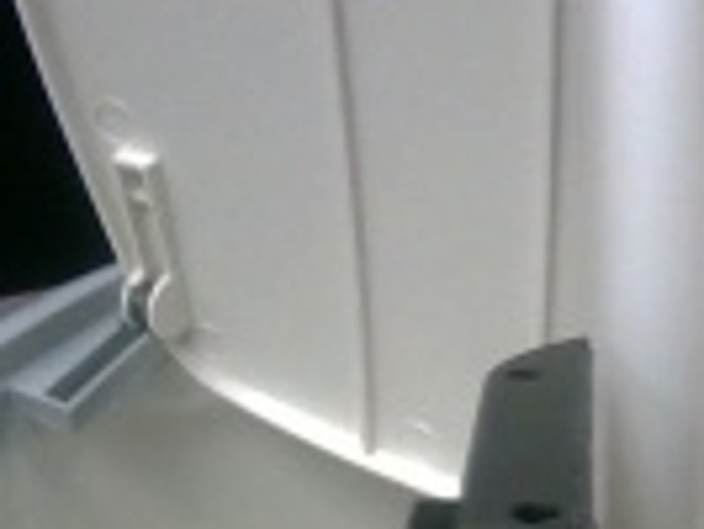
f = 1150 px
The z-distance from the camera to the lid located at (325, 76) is 17 cm.
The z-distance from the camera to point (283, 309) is 21 cm.
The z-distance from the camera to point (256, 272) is 20 cm.
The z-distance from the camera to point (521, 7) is 15 cm.
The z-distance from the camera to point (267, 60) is 18 cm.
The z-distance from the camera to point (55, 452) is 22 cm.
